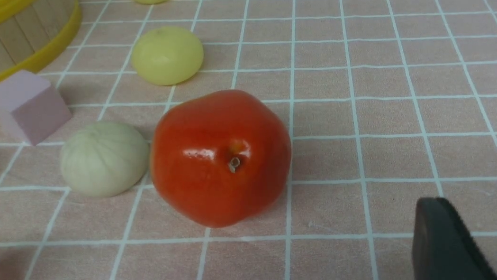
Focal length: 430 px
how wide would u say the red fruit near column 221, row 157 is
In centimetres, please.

7.6 centimetres

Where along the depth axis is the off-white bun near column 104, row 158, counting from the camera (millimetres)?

265 millimetres

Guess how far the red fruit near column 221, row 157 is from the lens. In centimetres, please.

21.3 centimetres

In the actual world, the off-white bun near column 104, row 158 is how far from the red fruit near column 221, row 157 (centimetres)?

9.7 centimetres

